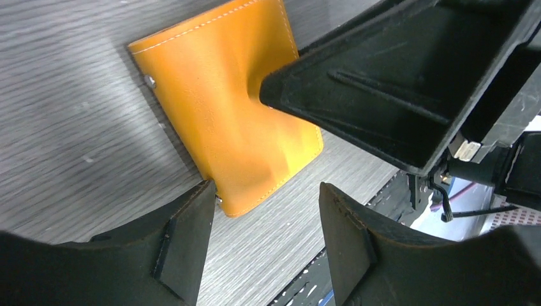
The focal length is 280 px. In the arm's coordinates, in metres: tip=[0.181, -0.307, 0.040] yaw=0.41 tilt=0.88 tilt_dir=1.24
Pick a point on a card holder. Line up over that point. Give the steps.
Card holder: pixel (223, 108)
Going straight down, the gripper lands at: (252, 181)
Offset right in the image ≈ -0.018 m
Offset up in the image ≈ 0.043 m
Image right, in the arm's axes = (cos(yaw), sin(yaw)) = (cos(0.41), sin(0.41)) = (0.917, 0.399)
Image up, in the arm's axes = (-sin(yaw), cos(yaw)) = (-0.399, 0.917)
Move = offset right · image right + offset up · image up = -0.018 · (0.917, 0.399) + 0.043 · (-0.399, 0.917) = (-0.034, 0.032) m
Goal = tip + move = (0.181, -0.307) + (-0.034, 0.032) = (0.147, -0.275) m
Distance to move = √((-0.034)² + 0.032²) = 0.047 m
Already lined up (within 0.02 m)? 0.047 ≥ 0.02, so no
